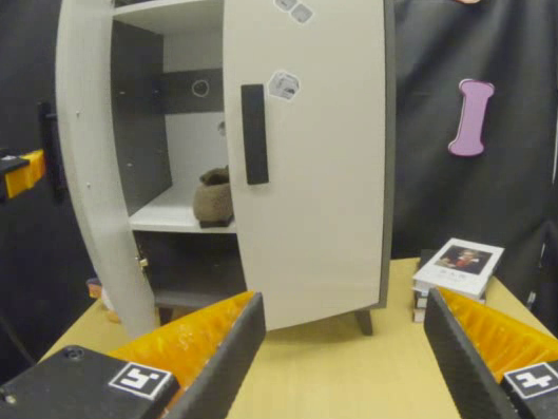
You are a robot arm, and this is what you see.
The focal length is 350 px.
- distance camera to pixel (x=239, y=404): 526 millimeters
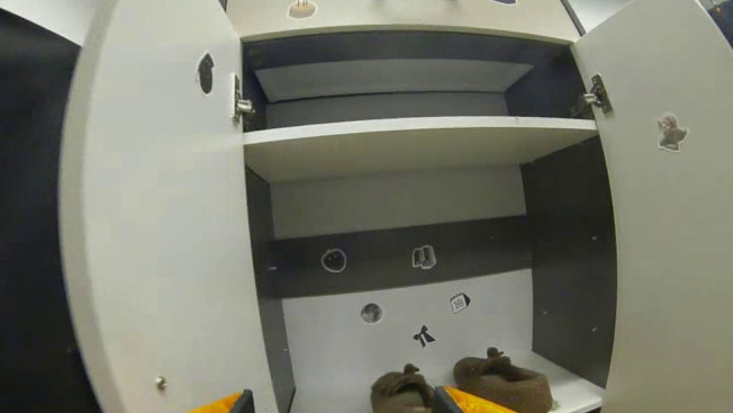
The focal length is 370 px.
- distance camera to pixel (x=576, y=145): 473 millimeters
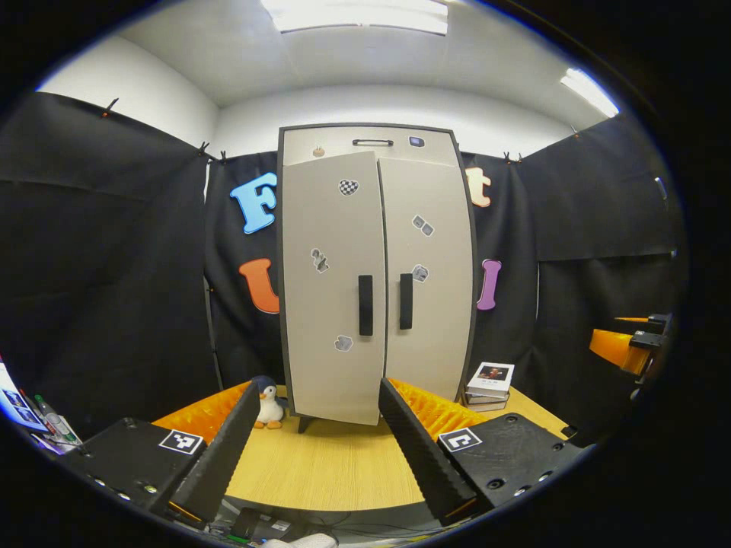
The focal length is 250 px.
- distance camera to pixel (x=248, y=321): 1125 millimeters
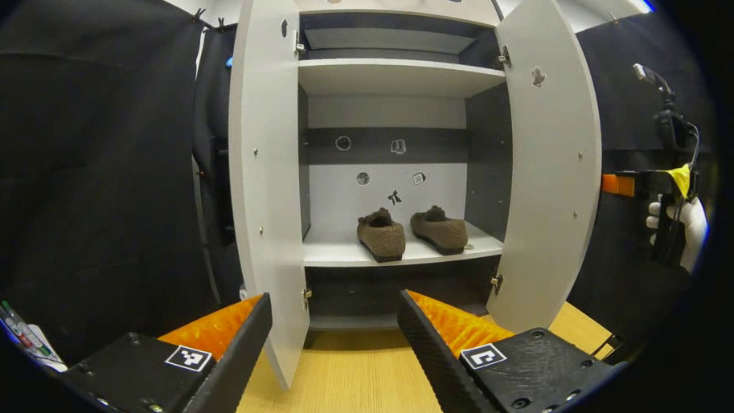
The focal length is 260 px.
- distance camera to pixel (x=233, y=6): 966 millimeters
